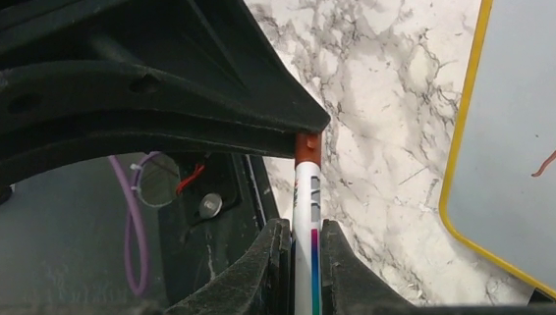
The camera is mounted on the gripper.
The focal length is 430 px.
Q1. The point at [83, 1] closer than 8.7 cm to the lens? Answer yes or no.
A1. no

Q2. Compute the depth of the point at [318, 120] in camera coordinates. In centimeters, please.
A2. approx. 17.9 cm

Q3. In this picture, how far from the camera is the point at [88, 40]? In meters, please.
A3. approx. 0.128 m

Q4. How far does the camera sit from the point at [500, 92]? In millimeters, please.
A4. approx. 235 mm

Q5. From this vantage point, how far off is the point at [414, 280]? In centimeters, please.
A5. approx. 33.4 cm

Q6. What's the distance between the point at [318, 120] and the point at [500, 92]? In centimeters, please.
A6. approx. 12.6 cm

